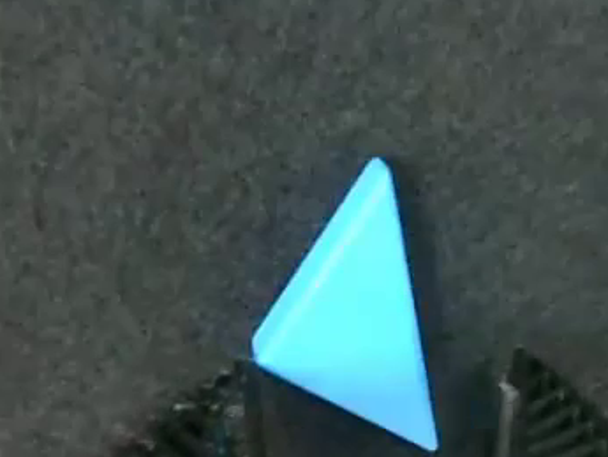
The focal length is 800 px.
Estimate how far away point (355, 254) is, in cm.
11.8
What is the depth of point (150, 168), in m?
0.119
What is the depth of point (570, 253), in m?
0.132
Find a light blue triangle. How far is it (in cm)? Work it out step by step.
Position in the image: (353, 314)
Opposite edges: (256, 330), (412, 303)
Size in the image = √((412 − 256)² + (330 − 303)²) = 158 px
Physical size ≈ 2.5 cm
Distance from the camera = focal length × physical size / size in the image = 800 × 2.5 / 158 = 12.7 cm
